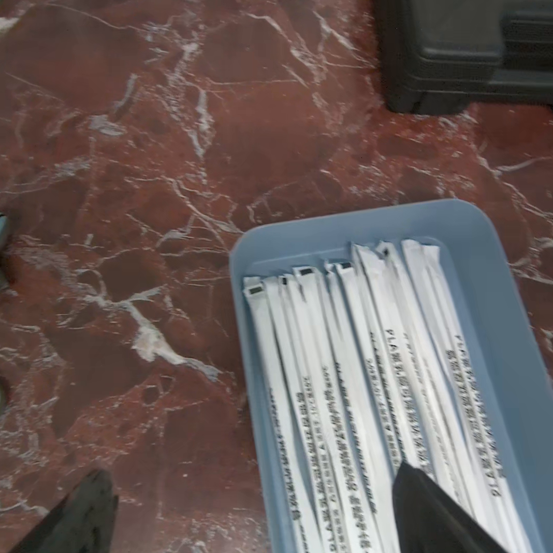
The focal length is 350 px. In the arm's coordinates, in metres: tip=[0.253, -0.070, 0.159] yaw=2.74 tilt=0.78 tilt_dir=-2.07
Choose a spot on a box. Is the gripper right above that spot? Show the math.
Box: pixel (359, 387)
Where the gripper would land: (233, 435)
Offset right in the image ≈ 0.086 m
Offset up in the image ≈ 0.029 m
Image right, in the arm's axes = (cos(yaw), sin(yaw)) = (cos(2.74), sin(2.74)) = (-0.920, 0.391)
Image up, in the arm's axes = (-sin(yaw), cos(yaw)) = (-0.391, -0.920)
Move = offset right × image right + offset up × image up = 0.086 × (-0.920, 0.391) + 0.029 × (-0.391, -0.920) = (-0.090, 0.007) m
New position = tip + move = (0.253, -0.070) + (-0.090, 0.007) = (0.163, -0.063) m
Distance to move = √((-0.090)² + 0.007²) = 0.090 m
Lined up (within 0.02 m)? 0.090 ≥ 0.02, so no
